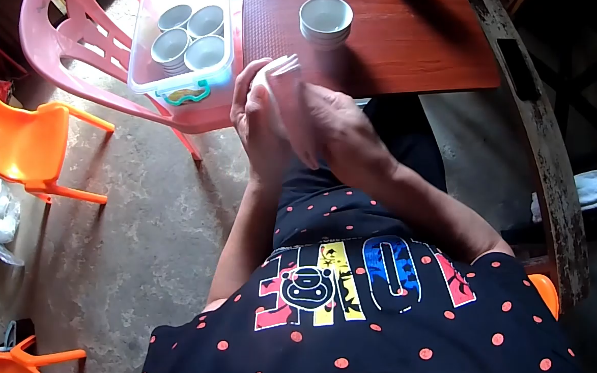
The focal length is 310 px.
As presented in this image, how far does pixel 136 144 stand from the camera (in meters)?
1.165

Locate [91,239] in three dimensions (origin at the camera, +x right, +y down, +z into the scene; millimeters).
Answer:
(-859, 253, 1095)

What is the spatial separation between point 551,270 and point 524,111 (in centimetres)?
40.2

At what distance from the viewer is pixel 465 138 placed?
1.155 metres

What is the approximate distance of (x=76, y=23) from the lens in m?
0.476

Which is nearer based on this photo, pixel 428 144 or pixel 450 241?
pixel 450 241

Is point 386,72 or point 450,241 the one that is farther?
point 386,72

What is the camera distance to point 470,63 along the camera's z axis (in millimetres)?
589

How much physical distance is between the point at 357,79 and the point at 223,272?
17.56 inches

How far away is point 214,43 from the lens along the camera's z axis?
2.025 feet

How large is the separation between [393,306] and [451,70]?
55.5cm

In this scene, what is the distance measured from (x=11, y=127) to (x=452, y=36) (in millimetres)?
1604

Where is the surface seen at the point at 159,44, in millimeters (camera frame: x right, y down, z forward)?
(-333, -327, 632)

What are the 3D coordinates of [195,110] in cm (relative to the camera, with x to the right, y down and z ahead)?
(-25.7, -18.4, 73.4)

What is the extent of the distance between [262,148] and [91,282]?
119.0 centimetres

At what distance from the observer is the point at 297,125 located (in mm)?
294

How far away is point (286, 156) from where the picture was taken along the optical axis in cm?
36.1

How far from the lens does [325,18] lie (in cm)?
53.0

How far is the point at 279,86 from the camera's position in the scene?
0.271 m

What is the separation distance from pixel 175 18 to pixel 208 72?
10.87 inches
